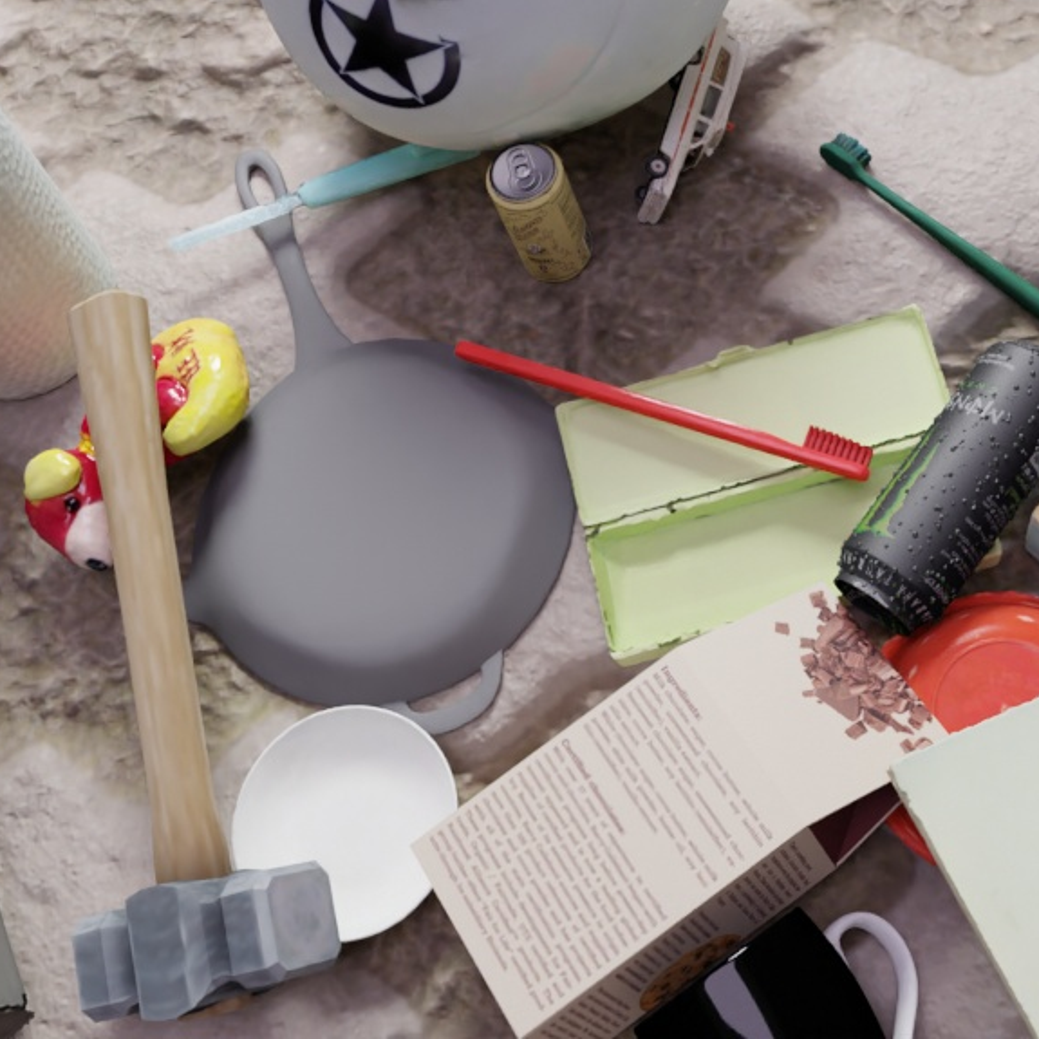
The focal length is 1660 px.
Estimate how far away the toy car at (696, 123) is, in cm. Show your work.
Edge pixels: (726, 23), (654, 224)
Actual size across the line of sight: about 11.2 cm
Size in the image = sqrt((726 - 654)^2 + (224 - 23)^2) = 214 px
Distance from the camera = focal length * actual size / size in the image = 1660 * 11.2 / 214 = 86.9 cm
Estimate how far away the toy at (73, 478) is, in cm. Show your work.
Edge pixels: (233, 330), (43, 542)
Actual size across the line of sight: about 14.1 cm
Size in the image = sqrt((233 - 43)^2 + (542 - 330)^2) = 285 px
Distance from the camera = focal length * actual size / size in the image = 1660 * 14.1 / 285 = 82.1 cm
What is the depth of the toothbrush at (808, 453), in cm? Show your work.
Edge pixels: (460, 340), (869, 464)
Actual size across the line of sight: about 20.3 cm
Size in the image = sqrt((869 - 460)^2 + (464 - 340)^2) = 427 px
Distance from the camera = focal length * actual size / size in the image = 1660 * 20.3 / 427 = 78.9 cm
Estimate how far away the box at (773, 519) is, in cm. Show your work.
Edge pixels: (579, 514), (950, 396)
Actual size across the line of sight: about 18.4 cm
Size in the image = sqrt((950 - 579)^2 + (514 - 396)^2) = 389 px
Distance from the camera = focal length * actual size / size in the image = 1660 * 18.4 / 389 = 78.5 cm
